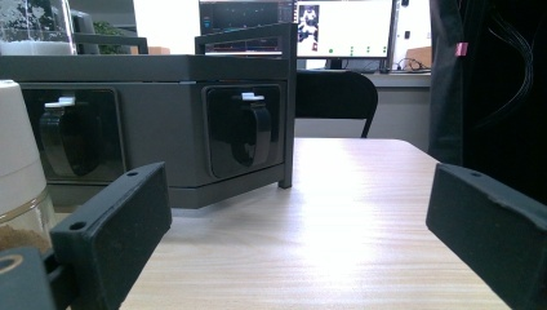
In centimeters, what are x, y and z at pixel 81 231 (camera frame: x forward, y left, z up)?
(5.7, 3.9, -1.6)

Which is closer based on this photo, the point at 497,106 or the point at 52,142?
the point at 52,142

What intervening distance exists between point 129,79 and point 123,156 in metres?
0.053

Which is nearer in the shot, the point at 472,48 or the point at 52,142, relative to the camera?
the point at 52,142

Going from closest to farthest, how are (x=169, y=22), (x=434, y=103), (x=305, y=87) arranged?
(x=305, y=87)
(x=434, y=103)
(x=169, y=22)

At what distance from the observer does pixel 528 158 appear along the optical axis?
1.149 metres

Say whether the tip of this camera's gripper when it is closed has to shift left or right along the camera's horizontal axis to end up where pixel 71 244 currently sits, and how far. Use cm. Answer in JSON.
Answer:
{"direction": "left", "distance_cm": 5.0}

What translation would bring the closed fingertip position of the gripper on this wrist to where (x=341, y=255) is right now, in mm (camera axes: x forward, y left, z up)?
(58, -33, -54)

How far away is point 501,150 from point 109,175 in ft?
4.839

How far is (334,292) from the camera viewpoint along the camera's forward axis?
14.1cm

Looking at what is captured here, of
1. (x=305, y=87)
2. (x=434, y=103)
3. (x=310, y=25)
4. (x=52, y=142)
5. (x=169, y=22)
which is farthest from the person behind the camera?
(x=169, y=22)

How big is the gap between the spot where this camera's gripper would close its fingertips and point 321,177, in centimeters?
18.7

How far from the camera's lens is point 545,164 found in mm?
1130

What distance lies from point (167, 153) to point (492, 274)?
0.181m

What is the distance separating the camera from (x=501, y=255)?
0.228 feet

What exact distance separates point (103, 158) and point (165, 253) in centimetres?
8.4

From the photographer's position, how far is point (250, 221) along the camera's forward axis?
20.8 centimetres

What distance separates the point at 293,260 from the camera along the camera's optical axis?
0.543 feet

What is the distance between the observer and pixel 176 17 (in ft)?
11.394

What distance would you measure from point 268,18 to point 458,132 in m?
1.280

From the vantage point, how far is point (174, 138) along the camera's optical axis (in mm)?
190

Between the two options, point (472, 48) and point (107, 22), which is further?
point (107, 22)

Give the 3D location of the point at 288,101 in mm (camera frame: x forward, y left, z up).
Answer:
(238, -13, 45)

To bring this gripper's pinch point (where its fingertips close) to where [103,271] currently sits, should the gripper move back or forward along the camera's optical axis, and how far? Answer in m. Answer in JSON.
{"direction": "back", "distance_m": 0.053}

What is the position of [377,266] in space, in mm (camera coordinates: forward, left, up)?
(160, -60, -64)

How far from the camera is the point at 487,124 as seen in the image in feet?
3.913

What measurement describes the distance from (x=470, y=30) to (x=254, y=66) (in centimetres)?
134.0
